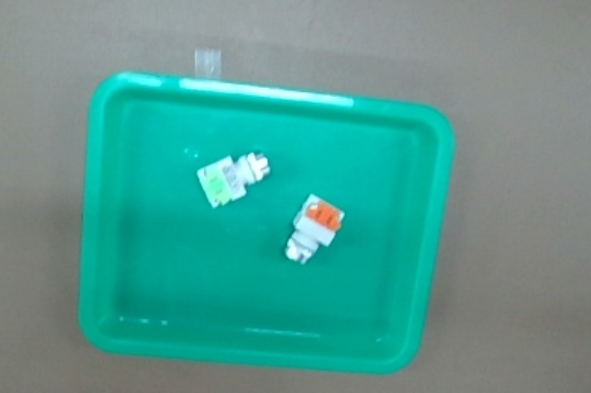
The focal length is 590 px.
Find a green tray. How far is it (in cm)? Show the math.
Pixel: (138, 313)
Edges: (83, 208), (438, 245)
Span in the image = √((438 - 83)² + (245 - 208)²) = 357 px
True span ≈ 33.3 cm
Distance = focal length · true span / span in the image = 590 · 33.3 / 357 = 55.0 cm
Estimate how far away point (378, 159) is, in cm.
56.6
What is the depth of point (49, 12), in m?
0.522
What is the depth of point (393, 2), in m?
0.537
